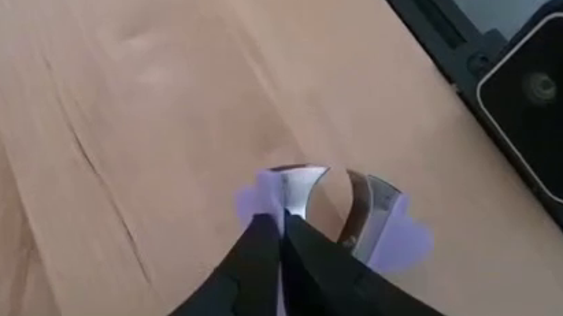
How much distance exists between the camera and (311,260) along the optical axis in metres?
0.08

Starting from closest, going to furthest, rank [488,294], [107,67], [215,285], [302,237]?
[215,285], [302,237], [488,294], [107,67]

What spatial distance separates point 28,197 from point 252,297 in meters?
0.12

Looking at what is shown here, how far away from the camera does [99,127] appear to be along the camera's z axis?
15.2 centimetres

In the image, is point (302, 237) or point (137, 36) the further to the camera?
point (137, 36)

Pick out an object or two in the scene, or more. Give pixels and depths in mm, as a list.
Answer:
- black frame rail (443,36): 157 mm

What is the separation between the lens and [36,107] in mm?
154

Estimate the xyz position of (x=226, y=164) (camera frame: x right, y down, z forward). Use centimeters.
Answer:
(-1.9, 0.2, 14.9)

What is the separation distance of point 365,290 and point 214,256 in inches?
3.10

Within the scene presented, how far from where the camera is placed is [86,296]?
0.444ft

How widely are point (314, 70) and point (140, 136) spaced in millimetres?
66

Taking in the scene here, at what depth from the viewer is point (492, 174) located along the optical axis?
150mm

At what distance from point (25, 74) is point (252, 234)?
0.395ft

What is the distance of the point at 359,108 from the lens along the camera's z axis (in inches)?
6.18

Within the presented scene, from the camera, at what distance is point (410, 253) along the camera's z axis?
0.458 feet

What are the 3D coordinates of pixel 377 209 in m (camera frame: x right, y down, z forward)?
(0.028, 0.015, 0.133)

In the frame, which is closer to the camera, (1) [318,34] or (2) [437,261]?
(2) [437,261]

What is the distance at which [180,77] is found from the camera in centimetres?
15.9
